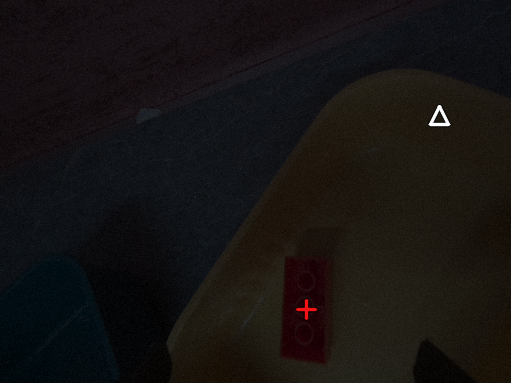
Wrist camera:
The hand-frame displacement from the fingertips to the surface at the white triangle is 0.094 metres to the right, 0.070 metres up and 0.100 metres forward.
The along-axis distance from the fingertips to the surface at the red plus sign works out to 0.065 metres.
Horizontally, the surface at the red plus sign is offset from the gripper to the right.
